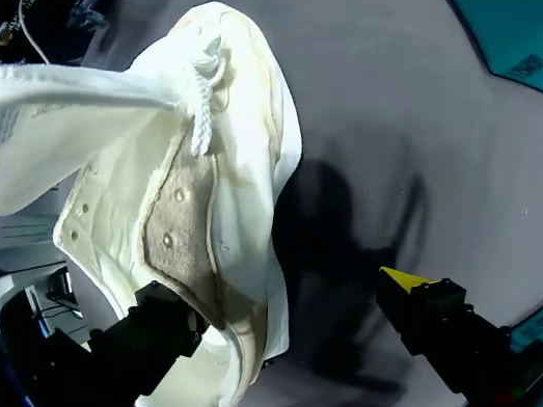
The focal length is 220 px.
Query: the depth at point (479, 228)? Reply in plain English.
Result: The distance between the camera and point (479, 228) comes out to 0.120 m.
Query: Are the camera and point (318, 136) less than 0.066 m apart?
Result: nope
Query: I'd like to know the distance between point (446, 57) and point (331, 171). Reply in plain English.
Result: Taking depth into account, point (446, 57) and point (331, 171) are 0.163 m apart.
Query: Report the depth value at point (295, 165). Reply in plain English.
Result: In this image, the depth of point (295, 165) is roughly 0.151 m.
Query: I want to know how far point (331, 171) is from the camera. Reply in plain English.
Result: In camera coordinates, point (331, 171) has a depth of 0.150 m.
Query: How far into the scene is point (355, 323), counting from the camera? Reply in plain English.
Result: The estimated depth of point (355, 323) from the camera is 0.147 m.
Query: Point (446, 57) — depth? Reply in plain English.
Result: Along the camera's viewing axis, point (446, 57) is 0.119 m out.
